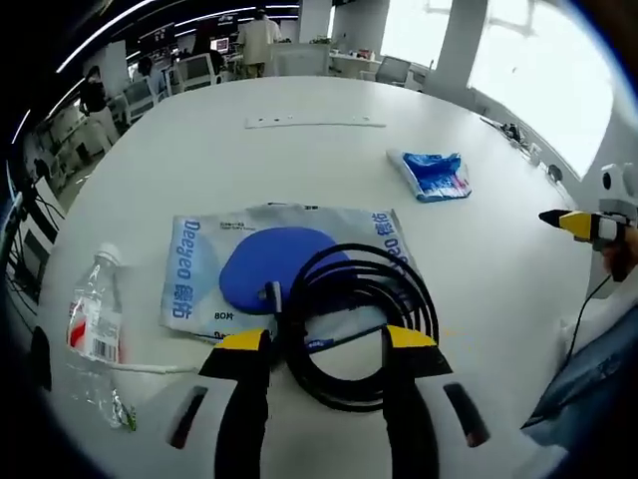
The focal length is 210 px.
Q1. Is the gap between the camera and point (386, 116) smaller than 20 centimeters?
a) Yes
b) No
A1. b)

Q2. Depth check: which is nearer the camera, point (218, 77) or point (364, 366)?
a) point (218, 77)
b) point (364, 366)
A2. b)

Q3. Need to know the nearer one: point (272, 223) or point (394, 122).
a) point (272, 223)
b) point (394, 122)
A3. a)

Q4. Point (211, 83) vs point (284, 261): is the first one farther from the camera?
a) No
b) Yes
A4. b)

Q5. In the actual world, point (272, 223) is how far from point (394, 122)?
a) 88 centimeters
b) 42 centimeters
A5. b)

